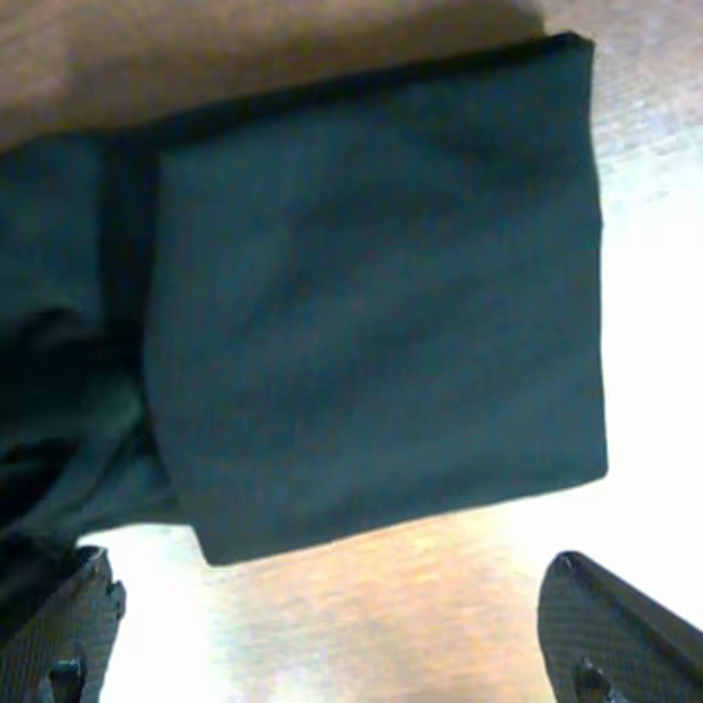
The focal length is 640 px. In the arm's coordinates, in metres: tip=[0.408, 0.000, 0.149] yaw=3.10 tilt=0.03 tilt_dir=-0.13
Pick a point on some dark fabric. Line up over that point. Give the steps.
Dark fabric: pixel (225, 321)
Spot straight below the gripper: (338, 297)
Offset right in the picture ≈ -0.038 m
Offset up in the picture ≈ -0.010 m
Picture right, in the arm's axes = (cos(yaw), sin(yaw)) = (cos(3.10), sin(3.10)) = (-0.999, 0.042)
Picture up, in the arm's axes = (-sin(yaw), cos(yaw)) = (-0.042, -0.999)
Move = offset right · picture right + offset up · picture up = -0.038 · (-0.999, 0.042) + (-0.010) · (-0.042, -0.999) = (0.038, 0.008) m
New position = tip + move = (0.408, 0.000) + (0.038, 0.008) = (0.446, 0.008) m
Distance to move = √(0.038² + 0.008²) = 0.039 m
Lined up already (within 0.02 m)? 0.039 ≥ 0.02, so no
